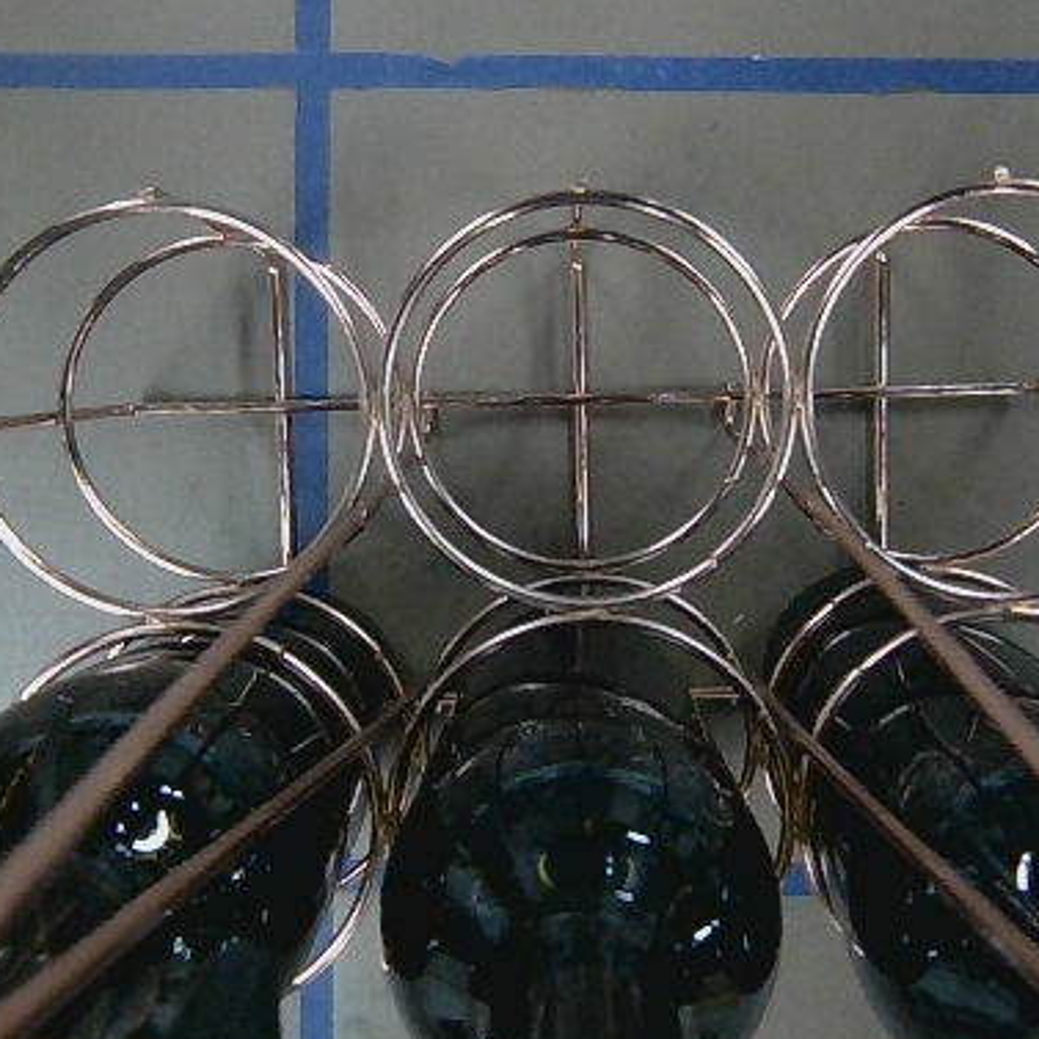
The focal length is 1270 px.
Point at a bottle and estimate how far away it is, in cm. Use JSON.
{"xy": [580, 891], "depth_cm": 20.0}
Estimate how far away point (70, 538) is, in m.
0.38
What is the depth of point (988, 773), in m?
0.23
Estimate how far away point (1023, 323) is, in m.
0.37
